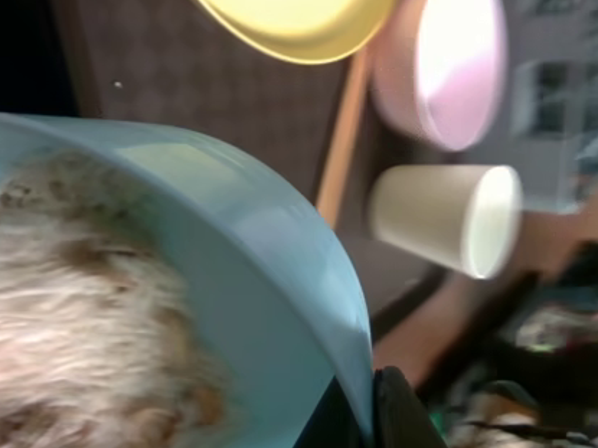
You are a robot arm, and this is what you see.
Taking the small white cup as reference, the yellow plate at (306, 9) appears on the left side in the photo.
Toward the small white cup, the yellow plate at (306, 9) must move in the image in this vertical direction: down.
